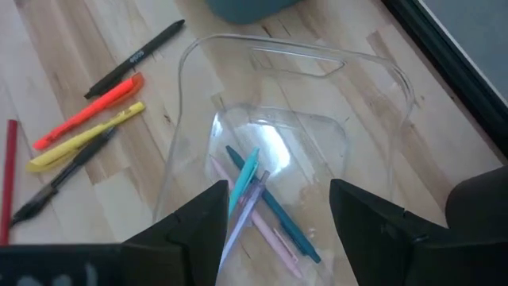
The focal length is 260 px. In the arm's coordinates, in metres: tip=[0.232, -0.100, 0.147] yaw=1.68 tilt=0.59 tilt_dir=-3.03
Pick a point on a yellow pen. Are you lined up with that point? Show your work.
Yellow pen: pixel (60, 153)
Where the gripper would land: (265, 199)
Gap right in the picture: about -0.215 m
Gap up in the picture: about 0.046 m
Picture right, in the arm's axes = (cos(yaw), sin(yaw)) = (cos(1.68), sin(1.68)) = (-0.109, 0.994)
Picture up, in the arm's axes = (-sin(yaw), cos(yaw)) = (-0.994, -0.109)
Move = gap right * picture right + gap up * picture up = -0.215 * (-0.109, 0.994) + 0.046 * (-0.994, -0.109) = (-0.022, -0.219) m
New position = tip + move = (0.232, -0.100) + (-0.022, -0.219) = (0.210, -0.319) m
Length of the move = sqrt((-0.022)^2 + (-0.219)^2) = 0.220 m
Lined up (within 0.02 m)? 0.220 >= 0.02, so no
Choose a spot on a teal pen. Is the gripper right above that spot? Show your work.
Teal pen: pixel (248, 171)
Where the gripper would land: (265, 199)
Gap right in the picture: about -0.017 m
Gap up in the picture: about 0.025 m
Picture right, in the arm's axes = (cos(yaw), sin(yaw)) = (cos(1.68), sin(1.68)) = (-0.109, 0.994)
Picture up, in the arm's axes = (-sin(yaw), cos(yaw)) = (-0.994, -0.109)
Move = gap right * picture right + gap up * picture up = -0.017 * (-0.109, 0.994) + 0.025 * (-0.994, -0.109) = (-0.023, -0.020) m
New position = tip + move = (0.232, -0.100) + (-0.023, -0.020) = (0.209, -0.120) m
Length of the move = sqrt((-0.023)^2 + (-0.020)^2) = 0.030 m
Lined up (within 0.02 m)? 0.030 >= 0.02, so no
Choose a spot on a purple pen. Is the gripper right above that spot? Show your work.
Purple pen: pixel (258, 183)
Where the gripper would land: (265, 199)
Gap right in the picture: about -0.007 m
Gap up in the picture: about 0.015 m
Picture right, in the arm's axes = (cos(yaw), sin(yaw)) = (cos(1.68), sin(1.68)) = (-0.109, 0.994)
Picture up, in the arm's axes = (-sin(yaw), cos(yaw)) = (-0.994, -0.109)
Move = gap right * picture right + gap up * picture up = -0.007 * (-0.109, 0.994) + 0.015 * (-0.994, -0.109) = (-0.014, -0.009) m
New position = tip + move = (0.232, -0.100) + (-0.014, -0.009) = (0.218, -0.109) m
Length of the move = sqrt((-0.014)^2 + (-0.009)^2) = 0.017 m
Lined up (within 0.02 m)? 0.017 < 0.02, so yes
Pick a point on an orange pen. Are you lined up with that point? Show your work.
Orange pen: pixel (125, 90)
Where the gripper would land: (265, 199)
Gap right in the picture: about -0.156 m
Gap up in the picture: about 0.119 m
Picture right, in the arm's axes = (cos(yaw), sin(yaw)) = (cos(1.68), sin(1.68)) = (-0.109, 0.994)
Picture up, in the arm's axes = (-sin(yaw), cos(yaw)) = (-0.994, -0.109)
Move = gap right * picture right + gap up * picture up = -0.156 * (-0.109, 0.994) + 0.119 * (-0.994, -0.109) = (-0.101, -0.168) m
New position = tip + move = (0.232, -0.100) + (-0.101, -0.168) = (0.131, -0.268) m
Length of the move = sqrt((-0.101)^2 + (-0.168)^2) = 0.196 m
Lined up (within 0.02 m)? 0.196 >= 0.02, so no
